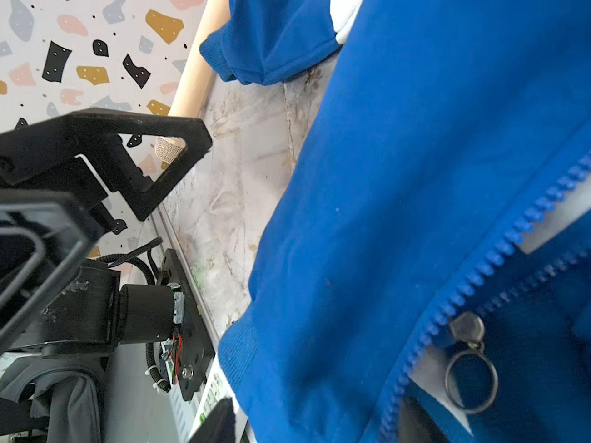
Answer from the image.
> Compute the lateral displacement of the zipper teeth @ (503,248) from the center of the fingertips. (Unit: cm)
right 5.4
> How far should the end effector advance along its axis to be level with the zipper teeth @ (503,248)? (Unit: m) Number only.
0.014
